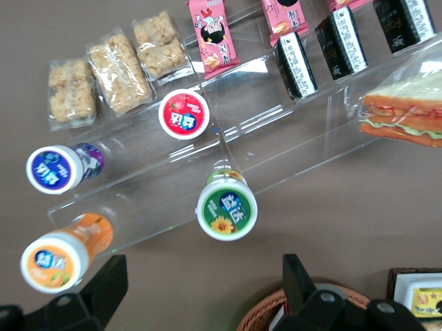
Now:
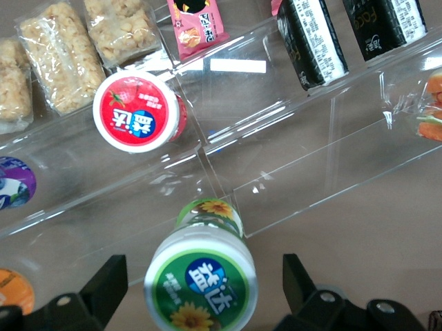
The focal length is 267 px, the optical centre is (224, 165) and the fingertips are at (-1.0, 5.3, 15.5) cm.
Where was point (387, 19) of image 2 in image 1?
[342, 57]
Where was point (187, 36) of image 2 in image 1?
[210, 59]
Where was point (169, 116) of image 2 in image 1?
[205, 117]
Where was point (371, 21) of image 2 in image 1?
[334, 56]
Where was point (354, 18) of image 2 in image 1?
[325, 52]
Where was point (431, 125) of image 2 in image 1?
[367, 125]
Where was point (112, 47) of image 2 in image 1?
[156, 66]
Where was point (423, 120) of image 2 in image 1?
[361, 121]
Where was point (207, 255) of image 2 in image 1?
[231, 190]
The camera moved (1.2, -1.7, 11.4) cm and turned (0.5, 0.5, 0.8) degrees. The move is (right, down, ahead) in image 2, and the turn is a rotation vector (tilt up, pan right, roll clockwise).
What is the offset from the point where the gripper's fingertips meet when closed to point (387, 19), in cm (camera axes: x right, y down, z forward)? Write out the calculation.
In image 1: (342, 57)
Lens distortion: small
Corrected for the turn = (342, 57) rotated by (-0.5, -0.5, -0.8) degrees = (337, 58)
Parallax in x = 337 - 387 = -50 px
Pixels from centre = 337 - 224 = 113 px
Depth = (focal length * move right - pixels from centre * move ahead) / parallax = (267 * 1.2 - 113 * 11.4) / (-50) = (320.4 - 1288.2) / (-50) = -967.8 / (-50) = 19.4 cm
Right of the camera: about 12.1 cm
Down from the camera: about -10.8 cm
From the fingertips = (right, down, depth) - fingertips = (12.1, -10.8, 19.4) - (-1.0, 5.3, 15.5) = (13.1, -16.1, 3.9) cm
Would the fingertips close on that exact spot? no
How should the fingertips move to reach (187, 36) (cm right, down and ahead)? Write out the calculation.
In image 1: (210, 59)
Lens distortion: small
Corrected for the turn = (210, 59) rotated by (-0.5, -0.5, -0.8) degrees = (206, 62)
Parallax in y = 62 - 36 = 26 px
Pixels from centre = 62 - 165 = -103 px
Depth = (focal length * move down - pixels from centre * move ahead) / parallax = (267 * (-1.7) - (-103) * 11.4) / 26 = (-453.9 - (-1174.2)) / 26 = 720.3 / 26 = 27.7 cm
Right of the camera: about -3.8 cm
Down from the camera: about -13.6 cm
From the fingertips = (right, down, depth) - fingertips = (-3.8, -13.6, 27.7) - (-1.0, 5.3, 15.5) = (-2.8, -18.9, 12.2) cm
Would the fingertips close on that exact spot? no
